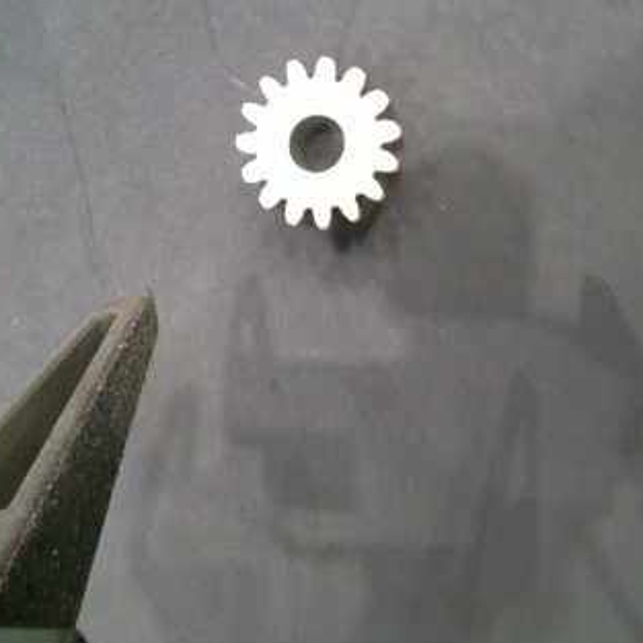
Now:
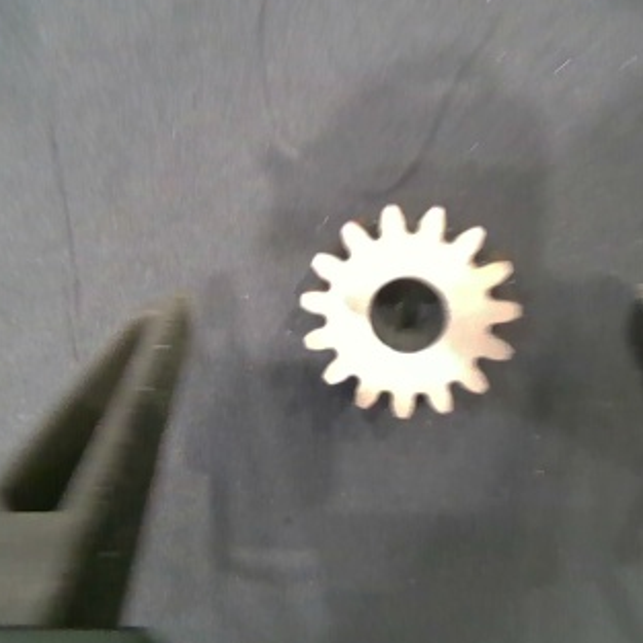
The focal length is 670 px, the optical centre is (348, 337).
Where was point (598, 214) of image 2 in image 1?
[474, 92]
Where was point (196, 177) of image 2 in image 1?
[170, 113]
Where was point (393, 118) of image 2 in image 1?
[309, 43]
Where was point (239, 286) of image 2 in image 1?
[212, 193]
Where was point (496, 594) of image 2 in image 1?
[450, 423]
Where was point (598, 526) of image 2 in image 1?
[522, 350]
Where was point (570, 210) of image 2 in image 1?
[452, 93]
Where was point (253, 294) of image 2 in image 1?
[224, 198]
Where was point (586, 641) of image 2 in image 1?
[531, 455]
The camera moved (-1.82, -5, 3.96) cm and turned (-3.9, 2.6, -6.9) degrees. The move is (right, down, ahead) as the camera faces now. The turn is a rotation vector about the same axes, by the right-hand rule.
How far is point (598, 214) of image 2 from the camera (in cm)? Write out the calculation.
In image 1: (474, 92)
Lens distortion: small
Without the rotation = (474, 92) rotated by (3.9, -2.6, 6.9) degrees = (477, 57)
Shift in y = 57 − 214 = -157 px
Pixels from centre = 57 − 337 = -280 px
Depth = (focal length × move down − pixels from centre × move ahead) / shift = (670 × (-5) − (-280) × 3.96) / (-157) = (-3350 − (-1108.8)) / (-157) = -2241.2 / (-157) = 14.3 cm
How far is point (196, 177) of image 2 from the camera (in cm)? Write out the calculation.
In image 1: (170, 113)
Lens distortion: small
Without the rotation = (170, 113) rotated by (3.9, -2.6, 6.9) degrees = (164, 35)
Shift in y = 35 − 177 = -142 px
Pixels from centre = 35 − 337 = -302 px
Depth = (focal length × move down − pixels from centre × move ahead) / shift = (670 × (-5) − (-302) × 3.96) / (-142) = (-3350 − (-1195.92)) / (-142) = -2154.08 / (-142) = 15.2 cm
